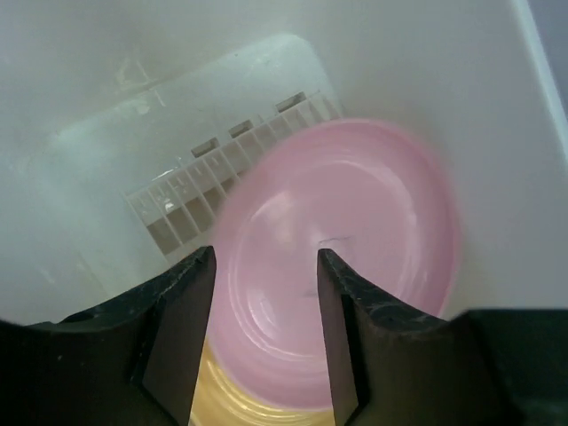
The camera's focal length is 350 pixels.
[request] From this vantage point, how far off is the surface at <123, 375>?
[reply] 2.6 in
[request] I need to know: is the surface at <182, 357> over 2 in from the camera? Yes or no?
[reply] yes
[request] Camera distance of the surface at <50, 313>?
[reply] 9.2 in
